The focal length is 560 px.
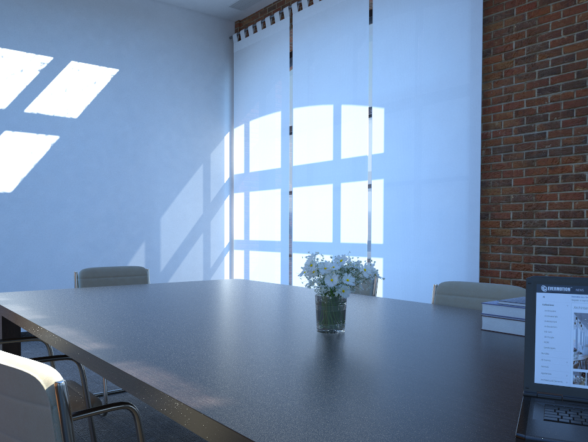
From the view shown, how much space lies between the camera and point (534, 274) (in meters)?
4.21

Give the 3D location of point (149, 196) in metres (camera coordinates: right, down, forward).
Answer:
(-1.77, -0.29, 6.84)

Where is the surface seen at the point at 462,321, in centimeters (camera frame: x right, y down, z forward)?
(71, 43, 233)

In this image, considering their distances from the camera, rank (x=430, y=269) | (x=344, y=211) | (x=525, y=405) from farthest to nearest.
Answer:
(x=344, y=211), (x=430, y=269), (x=525, y=405)

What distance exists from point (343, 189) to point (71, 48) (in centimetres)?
345

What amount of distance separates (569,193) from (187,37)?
5081 millimetres

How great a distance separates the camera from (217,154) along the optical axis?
293 inches

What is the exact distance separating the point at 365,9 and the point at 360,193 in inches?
71.0

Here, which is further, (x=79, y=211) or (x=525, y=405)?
(x=79, y=211)

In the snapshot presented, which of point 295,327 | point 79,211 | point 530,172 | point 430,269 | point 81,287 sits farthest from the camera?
point 79,211

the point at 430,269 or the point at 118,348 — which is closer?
the point at 118,348

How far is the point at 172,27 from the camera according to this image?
707 cm

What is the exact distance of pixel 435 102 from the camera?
4876 millimetres

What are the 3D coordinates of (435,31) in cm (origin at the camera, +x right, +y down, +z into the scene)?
(123, -164, 490)

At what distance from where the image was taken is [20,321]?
2.44m

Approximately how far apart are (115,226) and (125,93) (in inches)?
62.4

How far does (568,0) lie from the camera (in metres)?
4.07

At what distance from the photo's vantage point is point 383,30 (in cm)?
538

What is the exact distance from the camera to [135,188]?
22.1 feet

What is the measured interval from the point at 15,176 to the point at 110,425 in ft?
11.8

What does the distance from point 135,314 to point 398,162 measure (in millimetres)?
3322

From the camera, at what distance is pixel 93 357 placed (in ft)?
5.50

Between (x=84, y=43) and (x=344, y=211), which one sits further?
(x=84, y=43)
